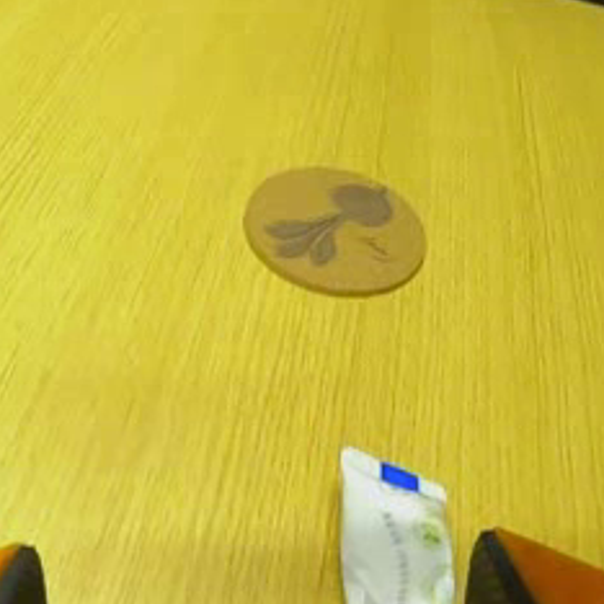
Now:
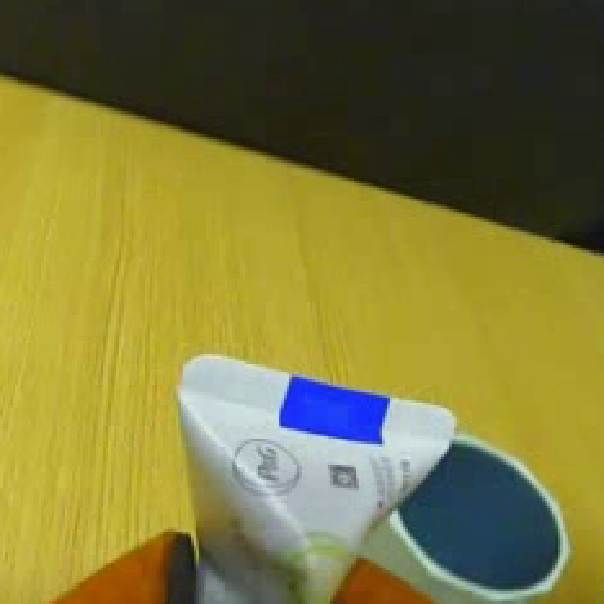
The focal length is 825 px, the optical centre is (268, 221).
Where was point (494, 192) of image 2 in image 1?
out of view
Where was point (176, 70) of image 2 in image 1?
out of view
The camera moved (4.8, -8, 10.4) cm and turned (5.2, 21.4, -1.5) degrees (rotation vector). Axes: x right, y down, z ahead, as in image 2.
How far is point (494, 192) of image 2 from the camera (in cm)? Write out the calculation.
Same point in image 1: out of view, so can't triangulate
Depth by eye ≈ 67.7 cm
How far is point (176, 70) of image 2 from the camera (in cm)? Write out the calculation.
Same point in image 1: out of view, so can't triangulate
Depth by eye ≈ 57.0 cm
